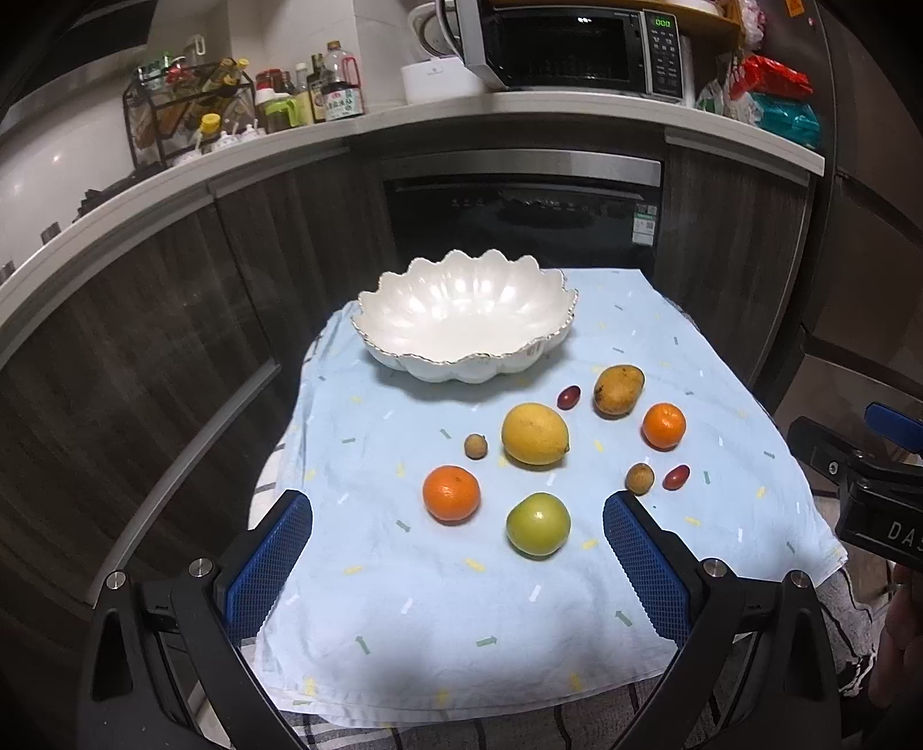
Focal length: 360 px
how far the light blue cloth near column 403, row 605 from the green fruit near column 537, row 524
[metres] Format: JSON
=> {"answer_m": 0.117}
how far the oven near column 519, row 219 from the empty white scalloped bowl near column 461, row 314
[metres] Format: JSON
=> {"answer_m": 0.299}
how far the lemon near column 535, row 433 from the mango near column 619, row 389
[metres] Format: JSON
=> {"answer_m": 0.112}
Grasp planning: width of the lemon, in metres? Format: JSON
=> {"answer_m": 0.058}
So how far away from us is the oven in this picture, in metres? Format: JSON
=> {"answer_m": 0.650}
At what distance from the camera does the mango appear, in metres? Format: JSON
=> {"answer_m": 0.329}
